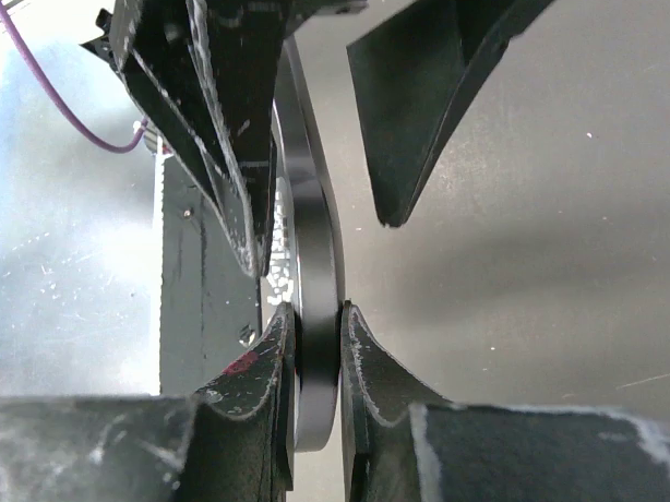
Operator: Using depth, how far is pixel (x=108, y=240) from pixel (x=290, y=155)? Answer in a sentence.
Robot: The straight-line distance between pixel (x=108, y=240) and pixel (x=290, y=155) is 17 inches.
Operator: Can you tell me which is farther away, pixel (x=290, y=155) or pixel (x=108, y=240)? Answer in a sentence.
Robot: Of pixel (x=290, y=155) and pixel (x=108, y=240), the one with the larger depth is pixel (x=108, y=240).
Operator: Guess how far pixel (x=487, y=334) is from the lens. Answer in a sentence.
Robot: Pixel (x=487, y=334) appears at a camera distance of 12 inches.
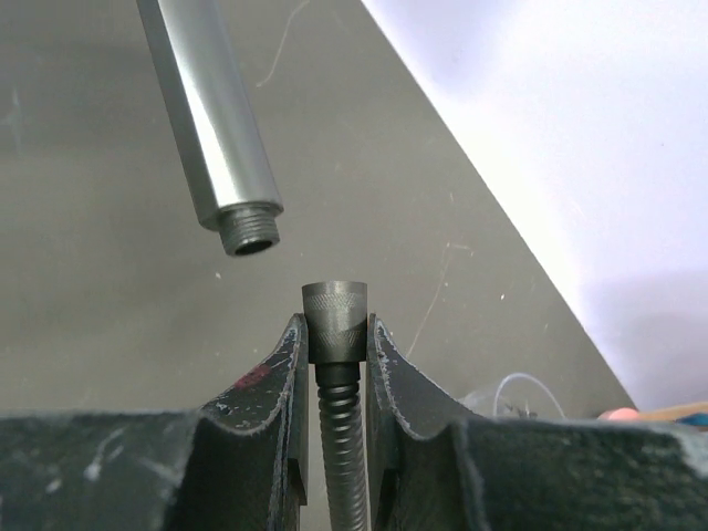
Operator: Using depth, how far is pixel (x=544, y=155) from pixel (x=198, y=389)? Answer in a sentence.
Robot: The straight-line distance between pixel (x=544, y=155) and pixel (x=198, y=389) is 20 inches.
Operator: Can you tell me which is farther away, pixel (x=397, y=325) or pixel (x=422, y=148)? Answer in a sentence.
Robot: Of pixel (x=397, y=325) and pixel (x=422, y=148), the one with the larger depth is pixel (x=422, y=148).
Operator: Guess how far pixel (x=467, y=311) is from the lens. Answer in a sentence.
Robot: Pixel (x=467, y=311) appears at a camera distance of 18 inches.
